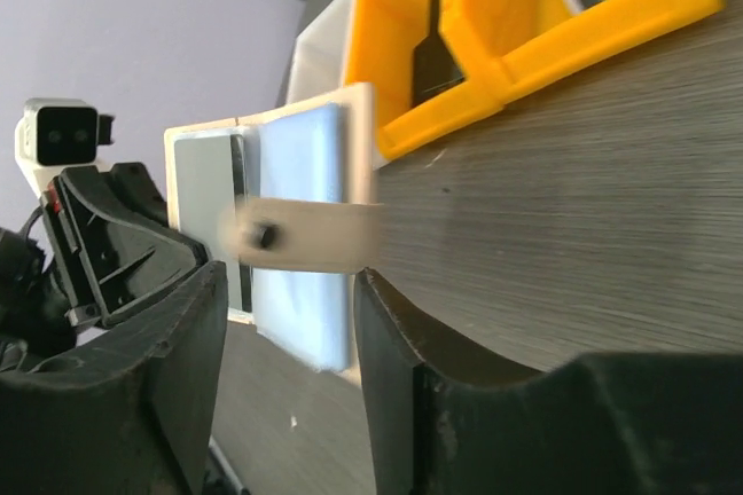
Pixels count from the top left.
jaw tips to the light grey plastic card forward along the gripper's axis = 9 cm
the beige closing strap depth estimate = 14 cm
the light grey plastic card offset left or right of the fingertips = 4 cm left
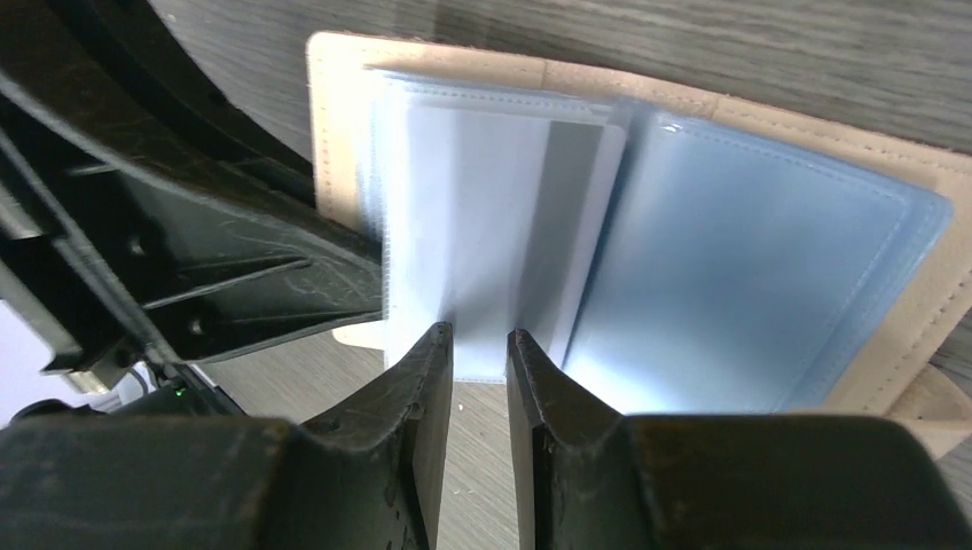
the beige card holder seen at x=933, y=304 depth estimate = 10 cm
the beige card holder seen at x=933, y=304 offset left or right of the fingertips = 9 cm right
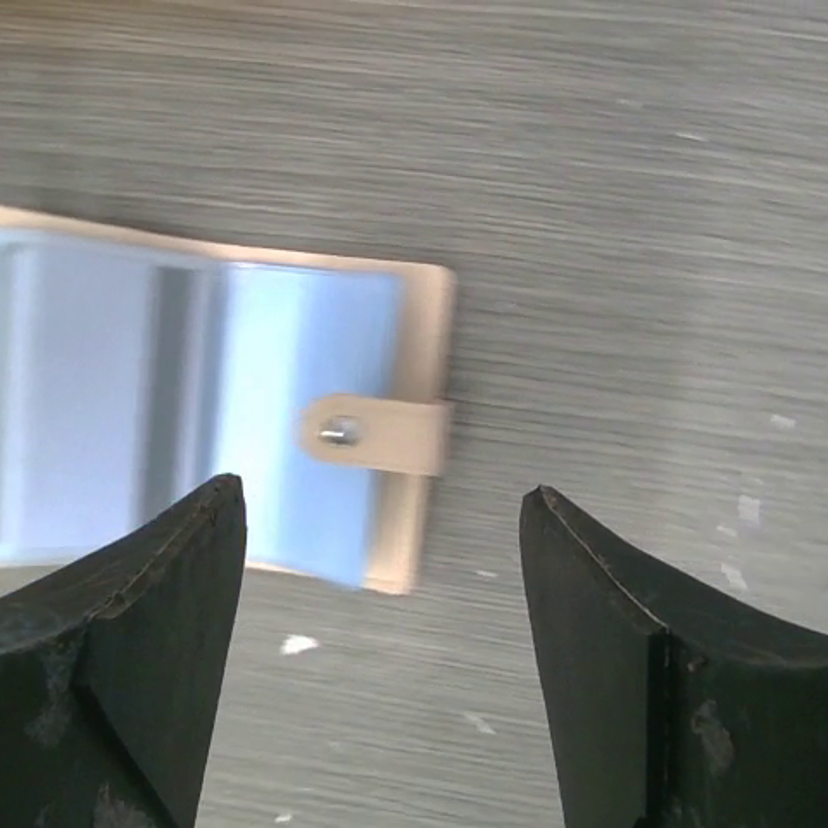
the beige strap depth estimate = 21 cm
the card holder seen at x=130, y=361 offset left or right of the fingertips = 8 cm left
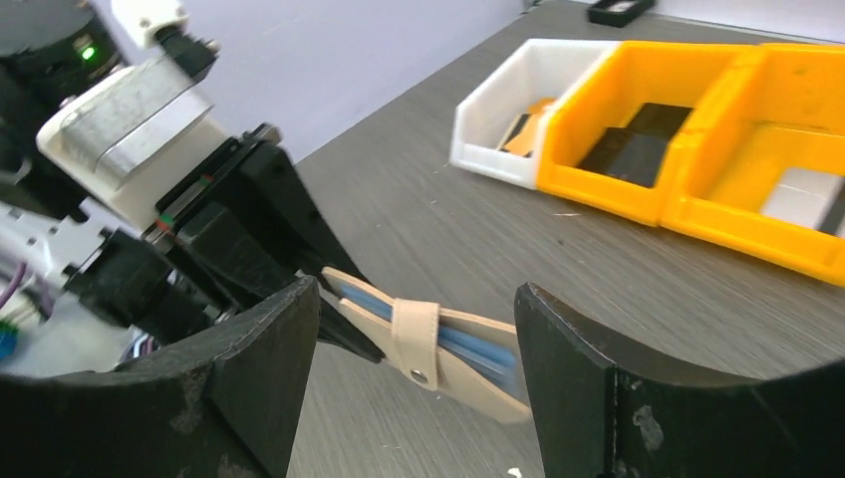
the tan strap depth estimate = 20 cm
